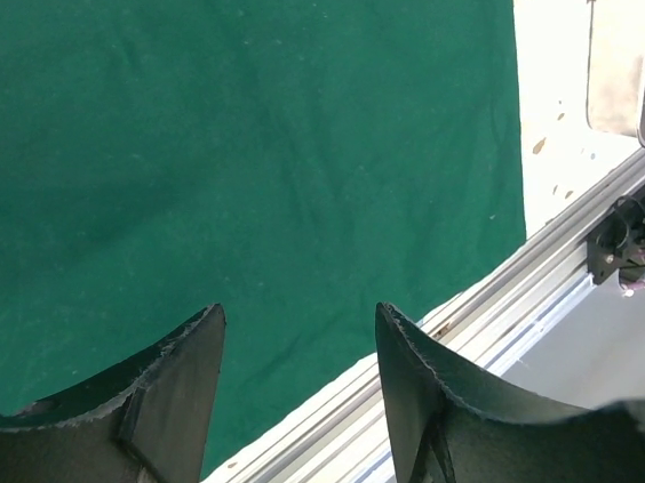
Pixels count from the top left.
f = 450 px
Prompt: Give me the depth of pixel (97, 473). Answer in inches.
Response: 2.4

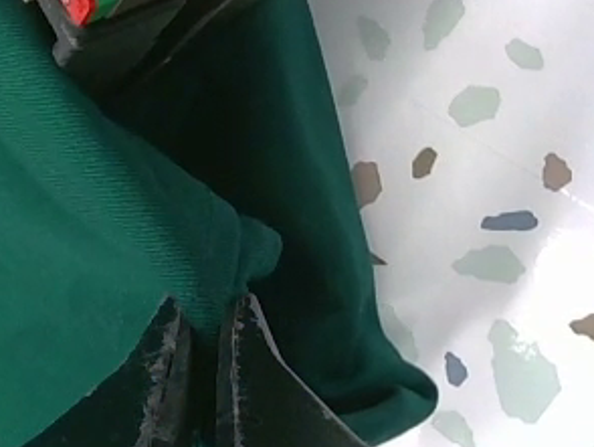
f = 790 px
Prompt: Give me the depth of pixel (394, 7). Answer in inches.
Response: 9.1

